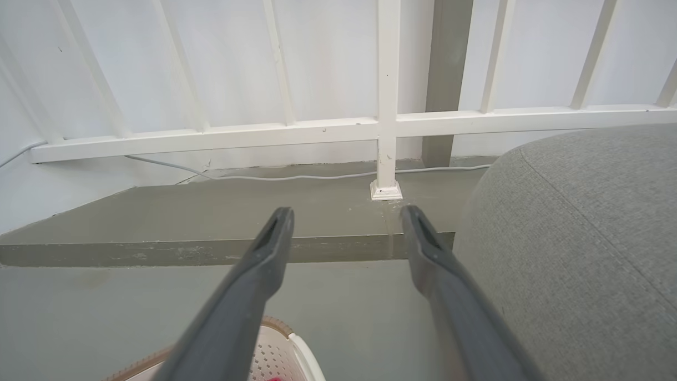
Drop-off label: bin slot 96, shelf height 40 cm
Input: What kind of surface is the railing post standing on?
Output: A flat grey ledge
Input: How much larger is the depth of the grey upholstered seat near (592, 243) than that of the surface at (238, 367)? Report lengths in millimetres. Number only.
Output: 112
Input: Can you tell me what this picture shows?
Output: A gripper's two dark fingers point toward a grey ledge with a white railing, with a perforated basket below and a rounded grey fabric piece on the right.
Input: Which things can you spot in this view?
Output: Railing, cable, grey ledge, basket, grey upholstered furniture
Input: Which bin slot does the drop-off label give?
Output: The label gives bin slot 96.
